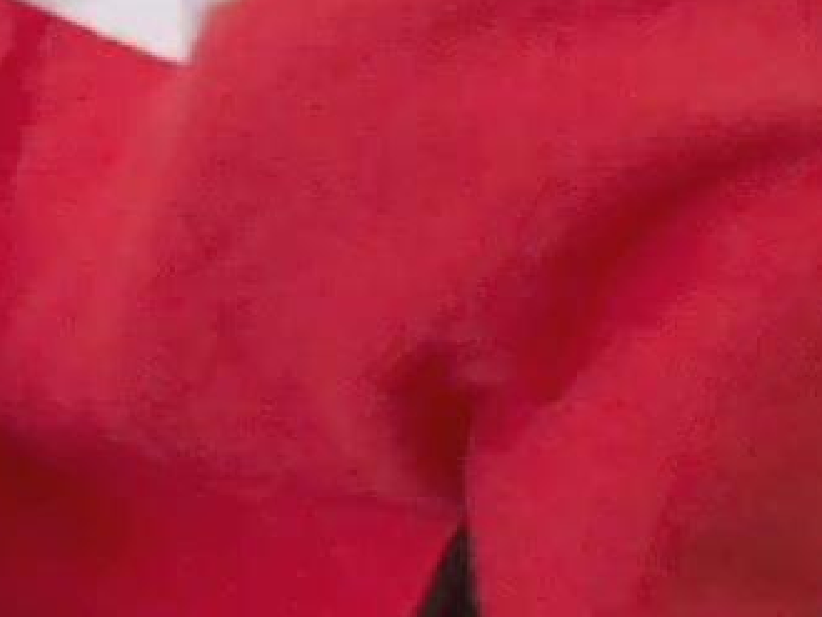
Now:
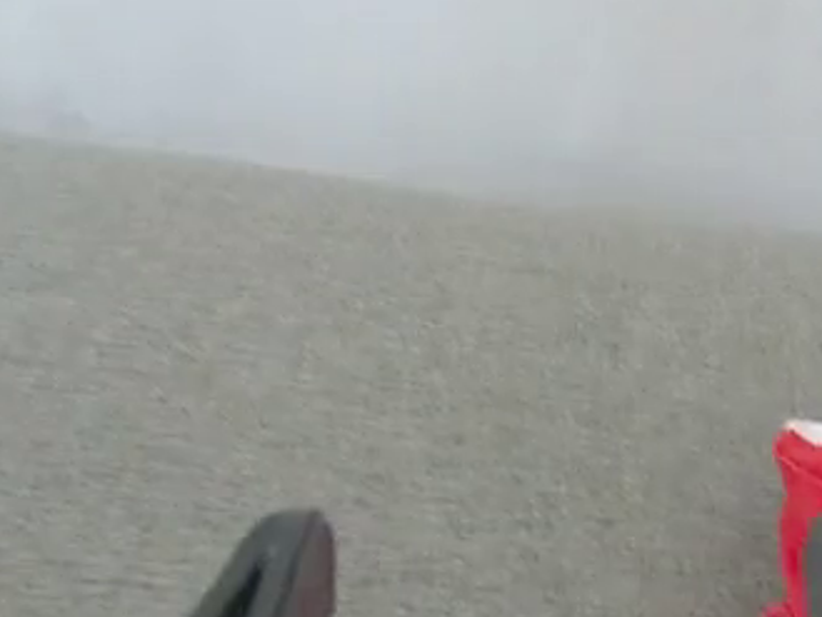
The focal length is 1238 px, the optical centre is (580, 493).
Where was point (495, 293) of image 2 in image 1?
out of view
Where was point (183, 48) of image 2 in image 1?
out of view
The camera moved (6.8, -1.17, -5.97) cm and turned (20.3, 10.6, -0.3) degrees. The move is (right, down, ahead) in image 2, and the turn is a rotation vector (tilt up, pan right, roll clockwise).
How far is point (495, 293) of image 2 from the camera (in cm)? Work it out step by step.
Same point in image 1: out of view, so can't triangulate
Depth by eye ≈ 36.9 cm
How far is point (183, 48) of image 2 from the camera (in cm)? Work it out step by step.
Same point in image 1: out of view, so can't triangulate
Depth by eye ≈ 48.2 cm
